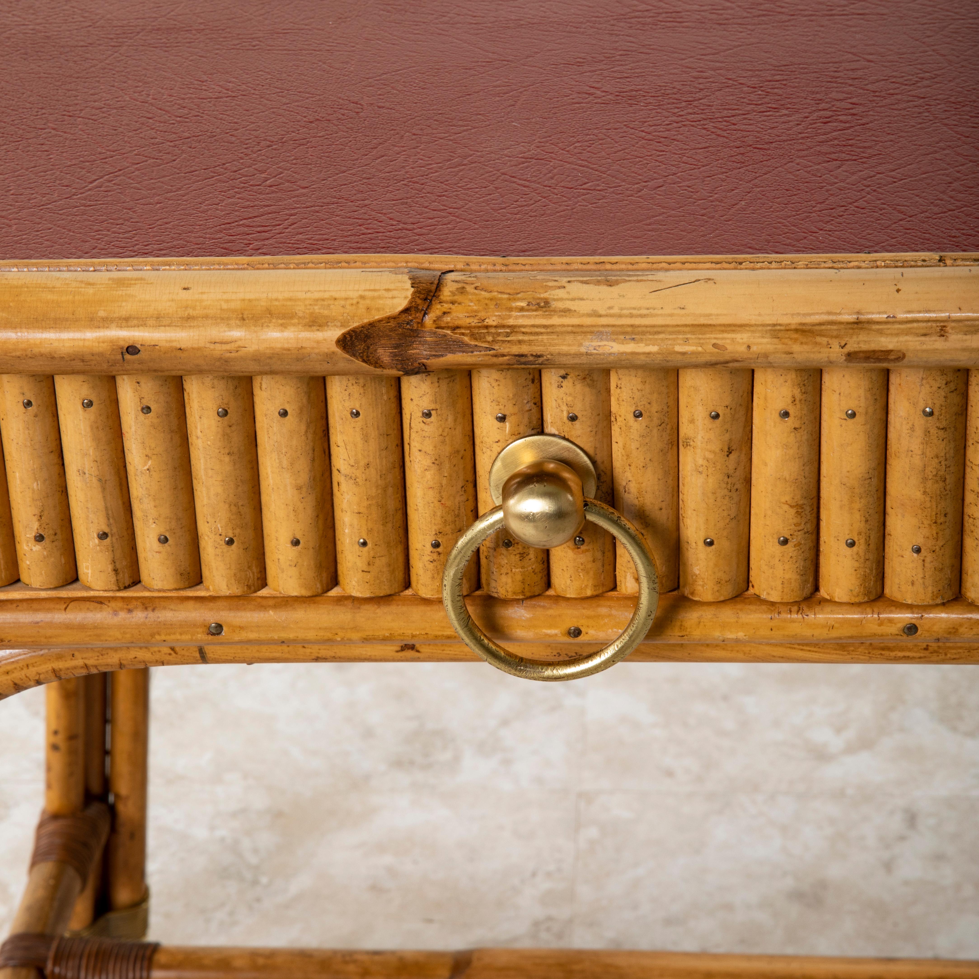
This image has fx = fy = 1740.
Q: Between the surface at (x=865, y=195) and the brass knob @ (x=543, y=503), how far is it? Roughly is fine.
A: 7 inches.
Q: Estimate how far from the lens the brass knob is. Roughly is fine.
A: 21 inches.
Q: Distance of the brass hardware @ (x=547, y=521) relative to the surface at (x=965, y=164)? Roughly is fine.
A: 8 inches.
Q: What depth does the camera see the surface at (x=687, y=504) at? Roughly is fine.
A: 23 inches.
